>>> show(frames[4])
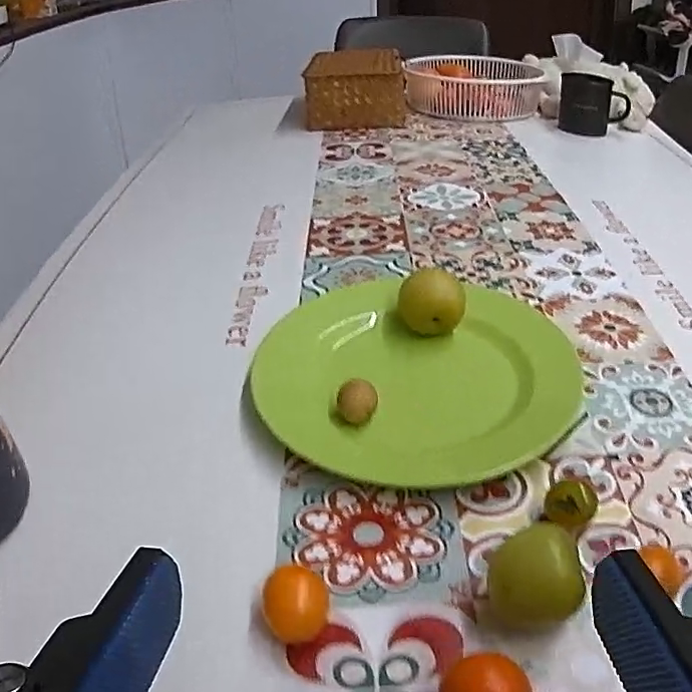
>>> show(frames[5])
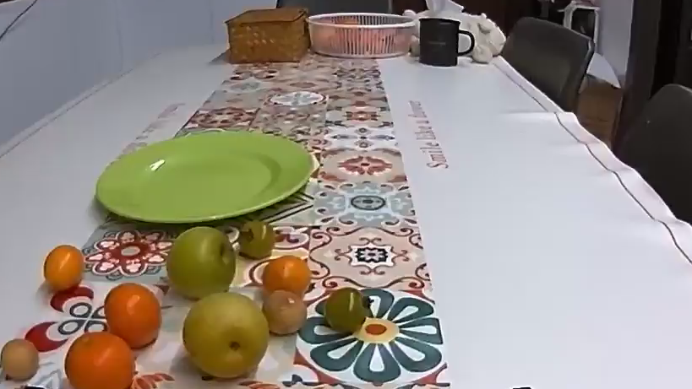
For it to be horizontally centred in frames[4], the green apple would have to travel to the left.
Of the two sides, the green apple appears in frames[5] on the left.
